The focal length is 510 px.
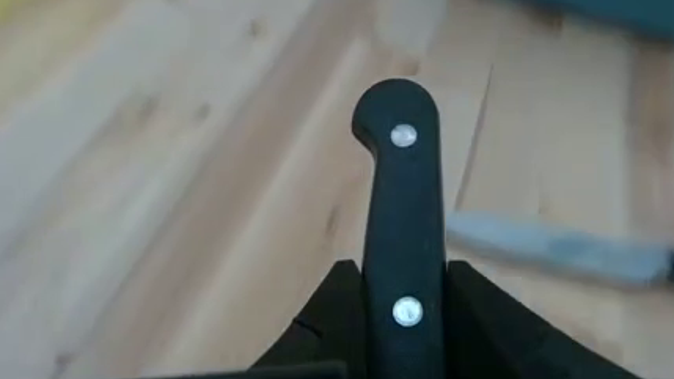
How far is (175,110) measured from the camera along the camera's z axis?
266 mm

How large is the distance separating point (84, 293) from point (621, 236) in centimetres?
25.1

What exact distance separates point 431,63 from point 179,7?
0.521ft

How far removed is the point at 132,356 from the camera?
189mm

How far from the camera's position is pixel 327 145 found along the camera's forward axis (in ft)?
0.871

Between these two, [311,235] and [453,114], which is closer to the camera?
[311,235]

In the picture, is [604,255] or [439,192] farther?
[604,255]

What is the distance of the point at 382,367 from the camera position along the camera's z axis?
0.205 ft

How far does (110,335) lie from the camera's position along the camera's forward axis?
0.632 feet

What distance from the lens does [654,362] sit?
21.2 centimetres

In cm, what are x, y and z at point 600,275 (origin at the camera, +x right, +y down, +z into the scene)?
(12.8, 4.2, 23.6)

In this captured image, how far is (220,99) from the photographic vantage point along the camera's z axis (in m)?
0.275

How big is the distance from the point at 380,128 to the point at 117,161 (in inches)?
6.66

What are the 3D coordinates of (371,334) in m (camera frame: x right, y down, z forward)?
(0.005, 0.021, 0.072)

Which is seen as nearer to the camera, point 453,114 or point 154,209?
point 154,209

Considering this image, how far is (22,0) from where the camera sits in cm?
30.4
